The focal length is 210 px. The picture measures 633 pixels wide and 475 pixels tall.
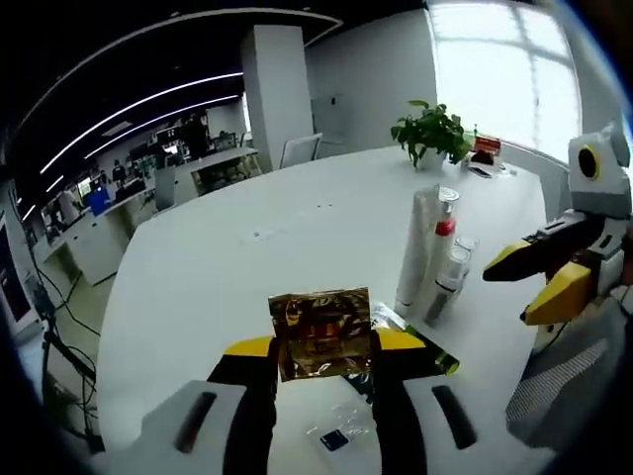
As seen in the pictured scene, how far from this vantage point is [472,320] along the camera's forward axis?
0.770 ft

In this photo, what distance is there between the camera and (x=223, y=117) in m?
4.046

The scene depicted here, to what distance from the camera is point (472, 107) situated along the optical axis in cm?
146.3

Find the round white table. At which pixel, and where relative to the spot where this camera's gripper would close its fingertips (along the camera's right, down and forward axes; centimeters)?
(246, 267), offset (-15.0, 1.3, 27.9)

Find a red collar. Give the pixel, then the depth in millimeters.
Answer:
(446, 228), 222 millimeters

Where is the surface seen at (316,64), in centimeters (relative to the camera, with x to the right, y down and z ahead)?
(-7.8, -297.2, 271.9)

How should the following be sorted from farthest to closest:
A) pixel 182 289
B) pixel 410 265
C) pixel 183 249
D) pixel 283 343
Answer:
pixel 183 249, pixel 182 289, pixel 410 265, pixel 283 343

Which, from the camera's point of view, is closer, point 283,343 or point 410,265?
point 283,343

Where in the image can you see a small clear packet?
[336, 430]

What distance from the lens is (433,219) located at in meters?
0.200

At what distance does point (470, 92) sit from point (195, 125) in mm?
4582

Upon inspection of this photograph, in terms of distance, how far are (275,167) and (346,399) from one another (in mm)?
2869

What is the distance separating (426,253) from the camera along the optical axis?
8.21 inches

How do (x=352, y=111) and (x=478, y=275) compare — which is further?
(x=352, y=111)

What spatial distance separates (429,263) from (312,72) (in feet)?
13.009

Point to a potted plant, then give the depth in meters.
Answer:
(426, 132), 0.725 meters

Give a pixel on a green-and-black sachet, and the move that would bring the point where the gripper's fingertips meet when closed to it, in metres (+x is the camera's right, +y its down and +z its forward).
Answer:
[438, 353], offset (0.152, 0.099, 0.081)

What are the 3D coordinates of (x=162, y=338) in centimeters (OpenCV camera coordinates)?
(-27.6, 17.8, 25.1)

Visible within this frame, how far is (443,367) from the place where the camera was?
0.615ft

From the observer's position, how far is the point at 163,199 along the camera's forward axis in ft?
4.965

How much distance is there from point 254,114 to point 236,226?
263.4 centimetres

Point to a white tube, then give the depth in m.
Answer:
(416, 248), 0.201 m

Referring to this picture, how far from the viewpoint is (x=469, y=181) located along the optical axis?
0.726m
